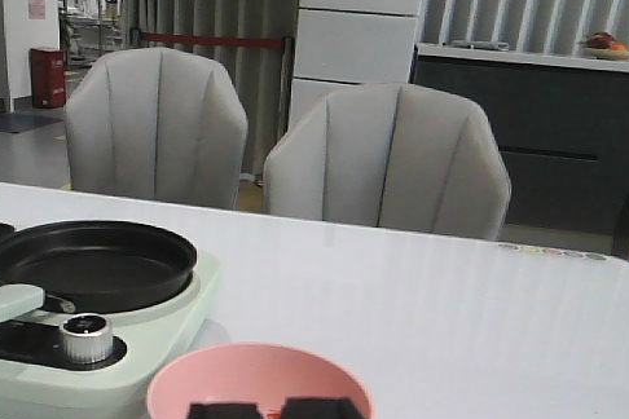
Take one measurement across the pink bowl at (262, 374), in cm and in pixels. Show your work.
Actual span ≈ 13.1 cm
Edges: (146, 399), (363, 385)
Span in pixels = sqrt((363 - 146)^2 + (399 - 385)^2) = 217 px
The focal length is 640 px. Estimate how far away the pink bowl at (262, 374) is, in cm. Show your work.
Depth = focal length * actual span / span in pixels = 640 * 13.1 / 217 = 38.6 cm
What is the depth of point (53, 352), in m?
0.396
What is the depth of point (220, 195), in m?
1.745
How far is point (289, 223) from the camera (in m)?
0.890
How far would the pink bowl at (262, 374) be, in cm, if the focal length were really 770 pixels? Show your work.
Depth = focal length * actual span / span in pixels = 770 * 13.1 / 217 = 46.5 cm
